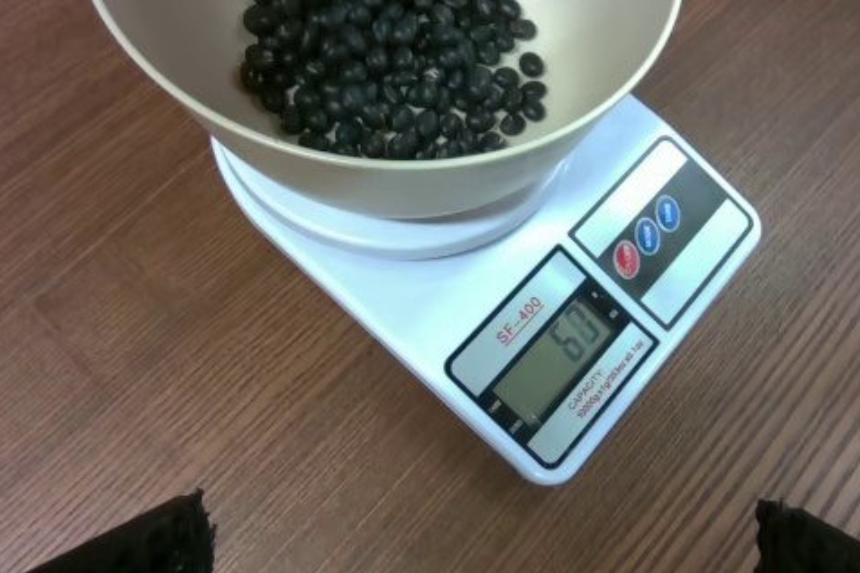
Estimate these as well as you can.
Query: What is the separation between the fingertips and the display?
Result: 13.1 cm.
Query: Relative to the gripper, where exactly is the bowl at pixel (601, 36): left/right, above/below, ahead/behind?
Result: Right by 3.8 cm, then up by 7.4 cm, then forward by 16.3 cm.
Query: The gripper tips — how far from the scale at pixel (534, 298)?
Result: 13.6 cm.
